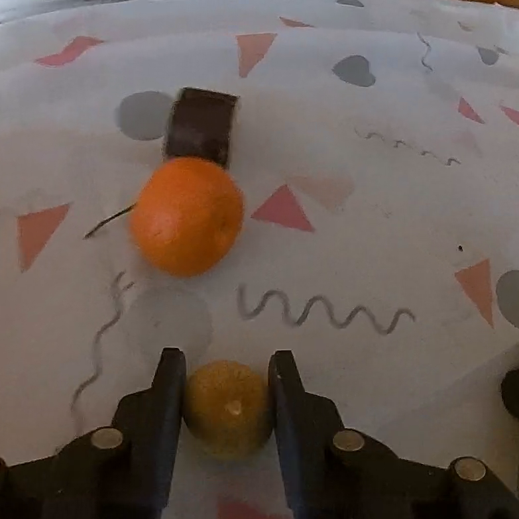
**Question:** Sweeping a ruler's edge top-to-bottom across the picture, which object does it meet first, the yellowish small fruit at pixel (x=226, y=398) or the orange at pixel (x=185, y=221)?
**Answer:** the orange

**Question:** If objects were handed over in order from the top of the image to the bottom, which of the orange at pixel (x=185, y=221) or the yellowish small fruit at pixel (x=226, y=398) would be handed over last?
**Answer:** the yellowish small fruit

